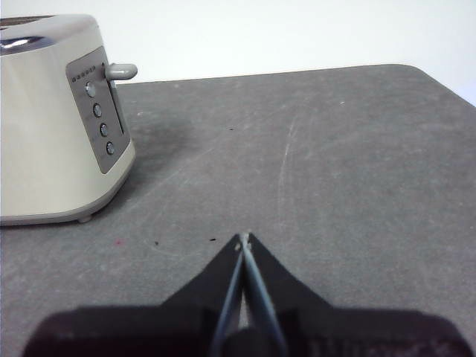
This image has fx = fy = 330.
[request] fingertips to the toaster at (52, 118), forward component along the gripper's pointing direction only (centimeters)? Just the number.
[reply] 17.8
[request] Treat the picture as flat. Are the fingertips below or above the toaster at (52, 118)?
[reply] below
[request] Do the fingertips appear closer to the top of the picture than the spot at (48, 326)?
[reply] yes
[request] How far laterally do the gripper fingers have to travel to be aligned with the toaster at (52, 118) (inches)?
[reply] left: 6.4
